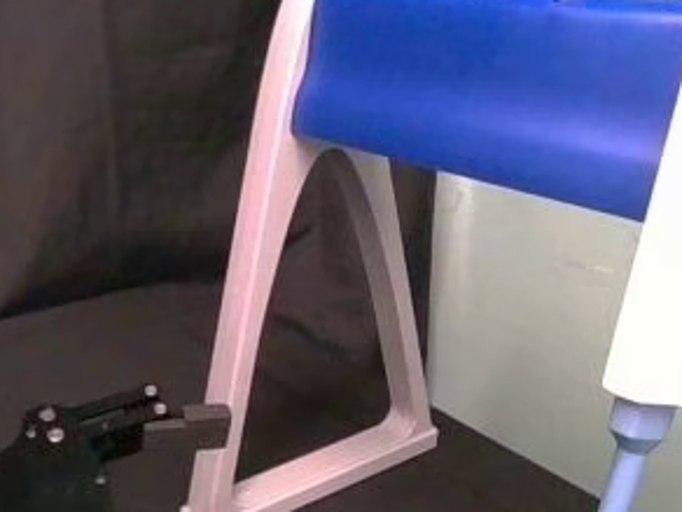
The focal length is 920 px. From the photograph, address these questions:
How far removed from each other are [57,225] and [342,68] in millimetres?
406

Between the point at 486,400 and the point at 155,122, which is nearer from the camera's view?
the point at 155,122

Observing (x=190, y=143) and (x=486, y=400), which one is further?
(x=486, y=400)

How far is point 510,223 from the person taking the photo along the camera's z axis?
3.117ft

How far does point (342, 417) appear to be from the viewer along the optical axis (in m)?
0.604

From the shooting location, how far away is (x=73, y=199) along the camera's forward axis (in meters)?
0.740

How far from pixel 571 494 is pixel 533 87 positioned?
0.929ft

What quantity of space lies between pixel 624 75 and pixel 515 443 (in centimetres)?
76.8

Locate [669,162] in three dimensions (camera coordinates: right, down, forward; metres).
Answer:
(0.089, -0.025, 0.256)

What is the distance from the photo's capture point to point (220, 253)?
835mm

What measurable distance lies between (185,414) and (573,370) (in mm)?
652

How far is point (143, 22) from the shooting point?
72.7 centimetres

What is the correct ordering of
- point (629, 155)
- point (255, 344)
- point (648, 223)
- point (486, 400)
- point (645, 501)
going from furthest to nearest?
point (486, 400) → point (645, 501) → point (255, 344) → point (629, 155) → point (648, 223)

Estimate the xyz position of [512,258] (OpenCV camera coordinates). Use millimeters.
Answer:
(175, 3, 960)

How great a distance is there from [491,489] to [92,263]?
401 millimetres

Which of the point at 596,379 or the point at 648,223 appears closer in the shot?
the point at 648,223

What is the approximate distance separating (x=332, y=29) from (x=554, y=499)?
292 millimetres

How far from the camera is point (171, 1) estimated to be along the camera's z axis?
734 mm

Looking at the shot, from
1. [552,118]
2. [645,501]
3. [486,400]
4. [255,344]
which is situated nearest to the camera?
[552,118]

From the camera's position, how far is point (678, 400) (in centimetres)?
26.4

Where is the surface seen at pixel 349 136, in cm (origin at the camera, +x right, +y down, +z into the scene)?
(0.3, -5.1, 40.3)

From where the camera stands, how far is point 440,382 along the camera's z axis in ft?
3.619

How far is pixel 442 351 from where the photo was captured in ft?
3.560
